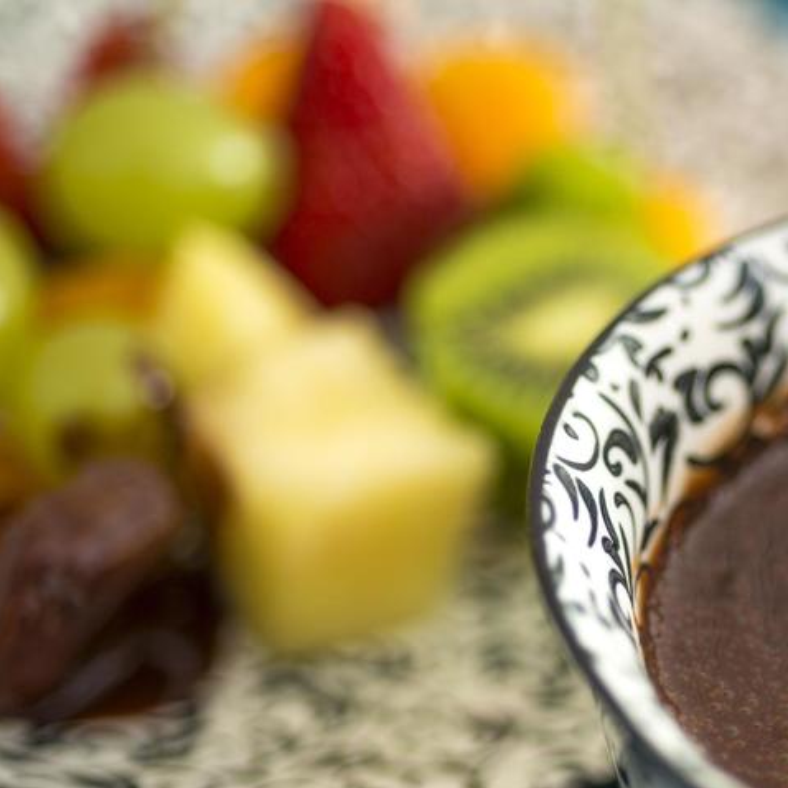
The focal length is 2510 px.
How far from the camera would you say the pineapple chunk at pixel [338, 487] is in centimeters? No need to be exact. 28
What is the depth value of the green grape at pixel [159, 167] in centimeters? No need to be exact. 31
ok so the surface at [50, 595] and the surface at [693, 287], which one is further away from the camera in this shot surface at [50, 595]
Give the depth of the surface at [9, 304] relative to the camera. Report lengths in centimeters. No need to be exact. 30
